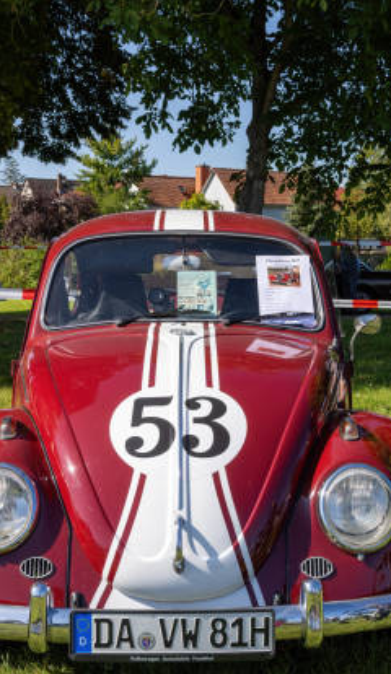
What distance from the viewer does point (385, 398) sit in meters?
7.37

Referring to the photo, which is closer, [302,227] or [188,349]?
[188,349]

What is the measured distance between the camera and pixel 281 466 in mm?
2734

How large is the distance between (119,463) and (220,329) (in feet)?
3.34

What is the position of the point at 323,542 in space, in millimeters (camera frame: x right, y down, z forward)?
(445, 718, 2599)

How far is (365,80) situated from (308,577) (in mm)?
8810

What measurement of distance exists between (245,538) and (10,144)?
1333 cm

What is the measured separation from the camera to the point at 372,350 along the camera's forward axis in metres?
11.2

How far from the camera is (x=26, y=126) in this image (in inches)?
563

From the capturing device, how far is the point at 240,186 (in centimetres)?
1274

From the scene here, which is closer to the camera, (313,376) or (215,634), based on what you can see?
(215,634)

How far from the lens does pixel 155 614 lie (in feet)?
7.89

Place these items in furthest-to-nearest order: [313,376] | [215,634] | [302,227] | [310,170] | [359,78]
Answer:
[302,227] > [310,170] > [359,78] > [313,376] > [215,634]

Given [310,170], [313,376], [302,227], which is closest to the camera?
[313,376]

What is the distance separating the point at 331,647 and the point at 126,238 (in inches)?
87.7

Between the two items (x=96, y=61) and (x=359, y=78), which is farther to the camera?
(x=96, y=61)

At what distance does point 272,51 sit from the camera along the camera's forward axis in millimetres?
12060

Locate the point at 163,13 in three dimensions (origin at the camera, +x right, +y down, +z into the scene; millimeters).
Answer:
(-405, -4100, 9710)

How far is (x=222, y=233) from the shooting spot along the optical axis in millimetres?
3998

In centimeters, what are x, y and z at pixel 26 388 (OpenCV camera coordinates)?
(-76, 23, 336)

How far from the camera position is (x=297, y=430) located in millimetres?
2868

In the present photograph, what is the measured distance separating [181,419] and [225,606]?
2.30 ft

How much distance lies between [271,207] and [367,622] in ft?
187
